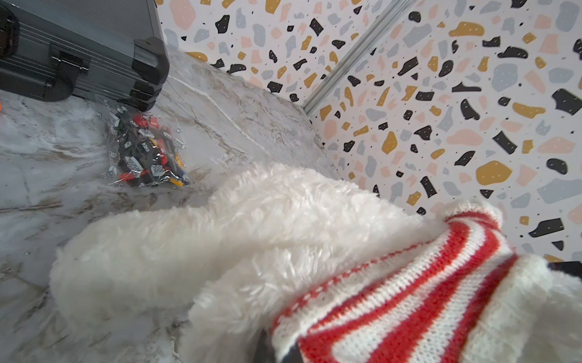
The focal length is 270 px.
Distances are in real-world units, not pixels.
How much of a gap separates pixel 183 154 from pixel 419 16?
758 mm

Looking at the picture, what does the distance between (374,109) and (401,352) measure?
0.828 meters

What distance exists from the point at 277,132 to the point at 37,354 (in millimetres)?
576

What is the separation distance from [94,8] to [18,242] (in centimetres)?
26.0

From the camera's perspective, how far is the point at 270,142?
635 mm

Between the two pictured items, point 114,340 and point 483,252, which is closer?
point 483,252

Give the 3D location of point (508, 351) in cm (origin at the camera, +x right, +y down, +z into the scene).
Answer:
(8.0, 5.9, 10.1)

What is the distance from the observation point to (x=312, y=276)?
0.103 meters

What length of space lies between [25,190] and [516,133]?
89.1 centimetres

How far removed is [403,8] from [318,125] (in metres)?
0.390

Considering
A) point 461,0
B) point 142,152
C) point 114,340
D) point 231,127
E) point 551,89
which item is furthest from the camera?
point 461,0

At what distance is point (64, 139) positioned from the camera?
0.299 metres

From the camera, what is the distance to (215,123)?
0.522 meters

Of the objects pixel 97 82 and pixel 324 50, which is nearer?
pixel 97 82

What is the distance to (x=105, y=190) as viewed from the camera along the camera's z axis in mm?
297

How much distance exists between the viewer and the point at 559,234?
600 mm

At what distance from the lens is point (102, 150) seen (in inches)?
12.77

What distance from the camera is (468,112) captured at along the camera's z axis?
713 mm

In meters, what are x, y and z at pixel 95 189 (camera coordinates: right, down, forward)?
(-0.224, 0.009, 0.291)

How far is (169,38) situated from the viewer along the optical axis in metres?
0.595

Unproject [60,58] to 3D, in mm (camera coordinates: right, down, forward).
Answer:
(-254, -126, 283)

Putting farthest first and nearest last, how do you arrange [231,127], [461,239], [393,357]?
[231,127], [461,239], [393,357]

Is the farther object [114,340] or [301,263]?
[114,340]
